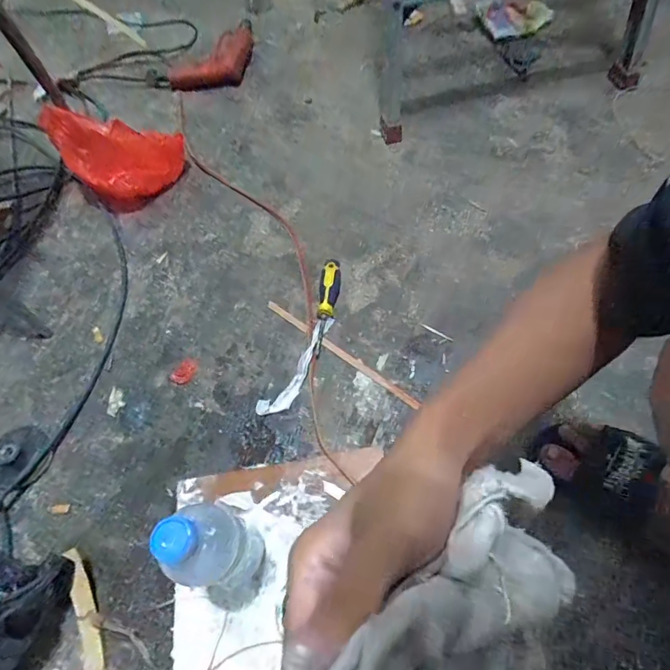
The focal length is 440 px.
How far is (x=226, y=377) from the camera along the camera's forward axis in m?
0.653

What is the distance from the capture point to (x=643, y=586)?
0.478m

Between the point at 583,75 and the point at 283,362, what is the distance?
3.212 ft

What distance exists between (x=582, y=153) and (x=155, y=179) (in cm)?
82.0

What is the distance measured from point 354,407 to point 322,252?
0.285 m

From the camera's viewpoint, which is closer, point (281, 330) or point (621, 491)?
point (621, 491)

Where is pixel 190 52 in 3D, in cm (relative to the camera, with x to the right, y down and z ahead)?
(-34.1, -66.7, 103.8)

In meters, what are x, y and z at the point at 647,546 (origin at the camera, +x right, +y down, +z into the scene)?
(0.345, 0.234, 0.485)

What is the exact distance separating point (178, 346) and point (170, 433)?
139 millimetres

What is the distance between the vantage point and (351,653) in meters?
0.157

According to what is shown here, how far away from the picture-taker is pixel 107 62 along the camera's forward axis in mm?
1092

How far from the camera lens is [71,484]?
592 mm

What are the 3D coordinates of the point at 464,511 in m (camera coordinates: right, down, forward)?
(0.061, 0.084, 0.208)

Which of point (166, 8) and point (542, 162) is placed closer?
point (542, 162)

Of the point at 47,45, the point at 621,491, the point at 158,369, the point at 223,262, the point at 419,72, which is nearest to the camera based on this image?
the point at 621,491

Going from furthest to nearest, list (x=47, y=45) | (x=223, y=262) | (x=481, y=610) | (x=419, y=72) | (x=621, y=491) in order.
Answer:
(x=47, y=45) > (x=419, y=72) > (x=223, y=262) > (x=621, y=491) > (x=481, y=610)

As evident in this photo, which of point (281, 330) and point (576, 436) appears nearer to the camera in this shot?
point (576, 436)

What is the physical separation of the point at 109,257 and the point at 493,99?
2.708 feet

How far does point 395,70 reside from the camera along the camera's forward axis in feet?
3.385

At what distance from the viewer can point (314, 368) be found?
2.111 ft

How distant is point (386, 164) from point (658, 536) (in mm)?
710

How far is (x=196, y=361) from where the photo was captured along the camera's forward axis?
667 millimetres

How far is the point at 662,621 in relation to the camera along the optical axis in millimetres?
462
